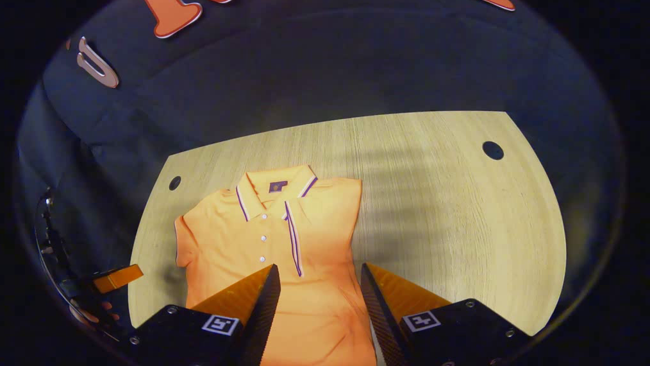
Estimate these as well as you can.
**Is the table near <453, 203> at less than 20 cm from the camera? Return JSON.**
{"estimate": false}

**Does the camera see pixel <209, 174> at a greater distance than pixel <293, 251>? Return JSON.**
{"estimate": true}

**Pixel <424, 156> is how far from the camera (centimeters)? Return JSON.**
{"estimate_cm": 37.0}

